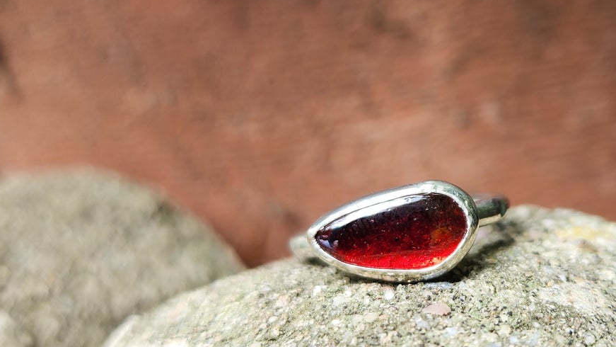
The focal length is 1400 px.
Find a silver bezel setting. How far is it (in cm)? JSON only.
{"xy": [385, 201], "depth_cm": 14.2}
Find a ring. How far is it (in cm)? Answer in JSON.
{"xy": [404, 231], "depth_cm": 14.3}
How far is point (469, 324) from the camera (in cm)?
13.6
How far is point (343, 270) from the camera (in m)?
0.15
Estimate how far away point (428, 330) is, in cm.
13.6
